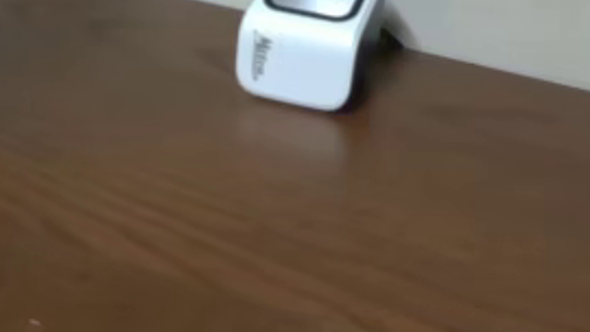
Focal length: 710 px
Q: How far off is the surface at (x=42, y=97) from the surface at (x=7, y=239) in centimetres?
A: About 15.8 cm
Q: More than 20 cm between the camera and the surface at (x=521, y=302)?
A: Yes
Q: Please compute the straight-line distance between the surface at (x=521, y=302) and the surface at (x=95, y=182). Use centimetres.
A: About 25.2 cm
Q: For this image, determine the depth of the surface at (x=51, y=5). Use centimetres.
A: About 66.3 cm
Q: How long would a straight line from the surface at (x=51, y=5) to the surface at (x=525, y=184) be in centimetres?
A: About 45.0 cm
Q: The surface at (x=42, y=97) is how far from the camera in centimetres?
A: About 52.1 cm
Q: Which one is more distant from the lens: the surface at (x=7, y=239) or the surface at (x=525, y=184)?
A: The surface at (x=525, y=184)
